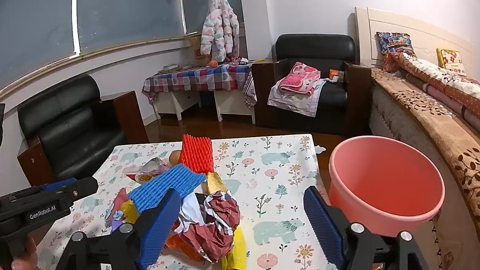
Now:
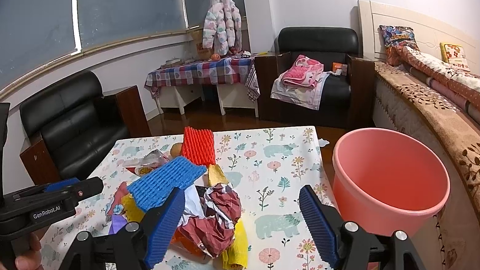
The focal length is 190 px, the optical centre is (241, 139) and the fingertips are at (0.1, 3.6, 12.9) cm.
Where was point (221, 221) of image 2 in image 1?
[220, 227]
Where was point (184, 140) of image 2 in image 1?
[183, 148]
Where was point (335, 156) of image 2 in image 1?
[332, 163]
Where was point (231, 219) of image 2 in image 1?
[230, 226]
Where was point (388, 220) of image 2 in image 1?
[382, 226]
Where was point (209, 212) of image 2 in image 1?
[209, 219]
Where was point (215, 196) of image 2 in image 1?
[215, 203]
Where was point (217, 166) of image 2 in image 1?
[215, 174]
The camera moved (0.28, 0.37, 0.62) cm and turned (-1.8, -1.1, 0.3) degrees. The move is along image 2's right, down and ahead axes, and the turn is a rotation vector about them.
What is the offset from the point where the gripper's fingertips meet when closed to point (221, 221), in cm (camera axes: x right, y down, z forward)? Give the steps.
Same point in image 1: (220, 227)
Lens distortion: small
Without the rotation = (220, 227) rotated by (1.8, 1.1, -0.3) degrees = (224, 220)
Shift in x = 224 - 221 = 3 px, too small to triangulate
Estimated depth ≈ 17.7 cm
Right of the camera ≈ -2.1 cm
Down from the camera ≈ 8.2 cm
From the fingertips = (right, down, depth) - fingertips = (-2.1, 8.2, 17.7) - (0.1, 3.6, 12.9) = (-2.2, 4.6, 4.8) cm
Between the fingers? no
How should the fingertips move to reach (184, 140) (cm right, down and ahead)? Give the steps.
Same point in image 1: (183, 148)
Lens distortion: small
Without the rotation = (183, 148) rotated by (1.8, 1.1, -0.3) degrees = (187, 142)
Shift in x = 187 - 184 = 3 px, too small to triangulate
Estimated depth ≈ 35.5 cm
Right of the camera ≈ -11.0 cm
Down from the camera ≈ 0.4 cm
From the fingertips = (right, down, depth) - fingertips = (-11.0, 0.4, 35.5) - (0.1, 3.6, 12.9) = (-11.1, -3.2, 22.6) cm
Between the fingers? no
